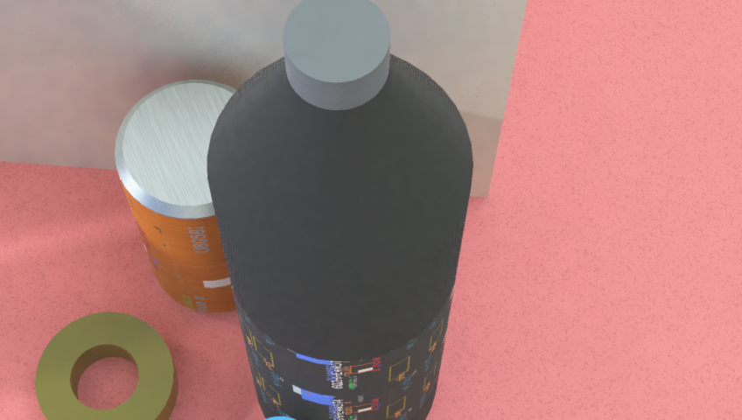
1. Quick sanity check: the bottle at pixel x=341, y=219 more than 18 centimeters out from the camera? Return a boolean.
True
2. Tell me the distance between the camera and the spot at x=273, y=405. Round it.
61 centimeters
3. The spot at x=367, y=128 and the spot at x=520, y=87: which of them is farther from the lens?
The spot at x=520, y=87
